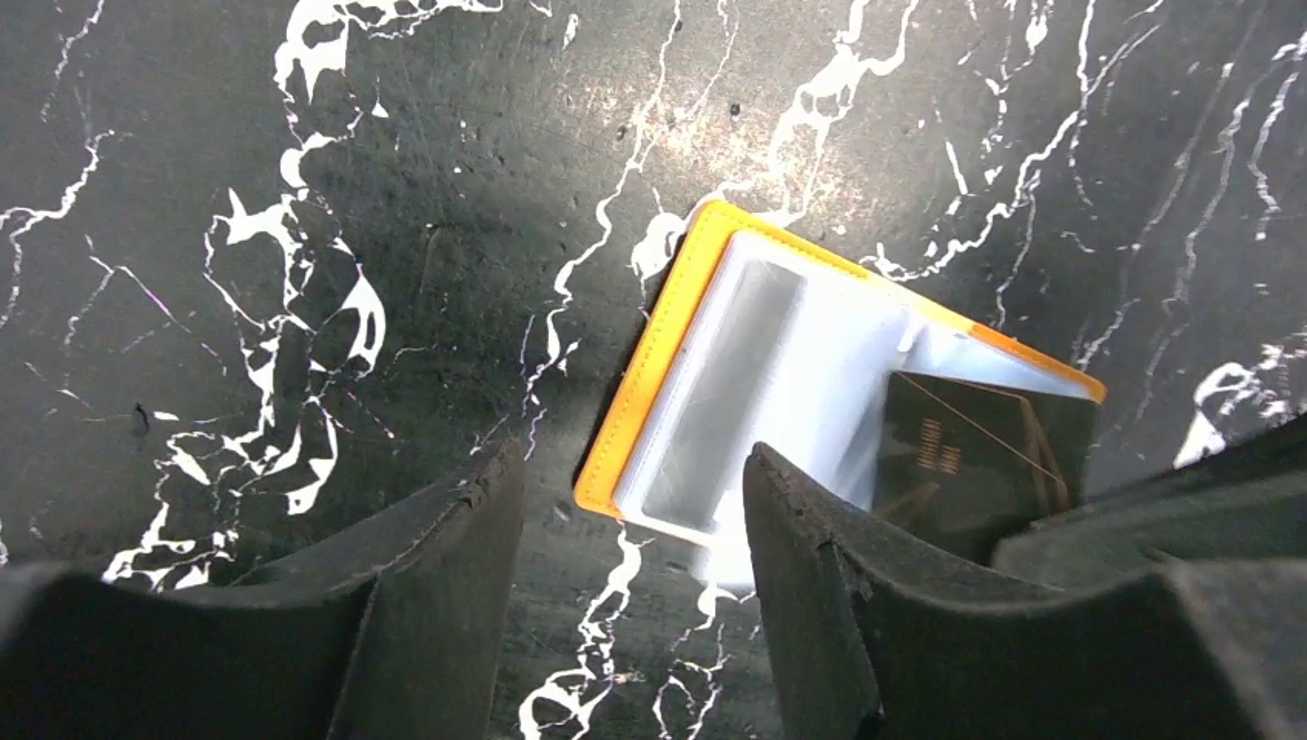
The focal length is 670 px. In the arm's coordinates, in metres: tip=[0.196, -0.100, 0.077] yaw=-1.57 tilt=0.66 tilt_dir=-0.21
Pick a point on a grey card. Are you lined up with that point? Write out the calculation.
Grey card: at (742, 387)
Going straight down, the gripper lands at: (601, 386)
Offset right in the picture ≈ 0.046 m
Offset up in the picture ≈ -0.002 m
Picture right, in the arm's axes = (cos(yaw), sin(yaw)) = (cos(-1.57), sin(-1.57)) = (0.001, -1.000)
Picture up, in the arm's axes = (-sin(yaw), cos(yaw)) = (1.000, 0.001)
Move = offset right × picture right + offset up × picture up = 0.046 × (0.001, -1.000) + (-0.002) × (1.000, 0.001) = (-0.002, -0.046) m
Target = tip + move = (0.196, -0.100) + (-0.002, -0.046) = (0.194, -0.146) m
Distance to move = √((-0.002)² + (-0.046)²) = 0.046 m
Lined up (within 0.02 m)? 0.046 ≥ 0.02, so no
